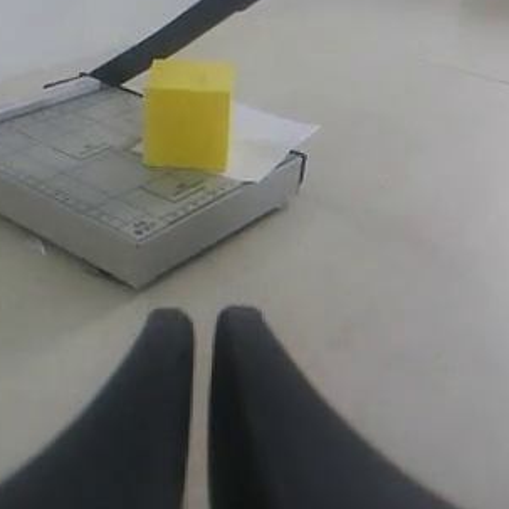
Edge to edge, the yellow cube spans 5.9 centimeters.
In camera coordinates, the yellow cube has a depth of 55.5 centimeters.
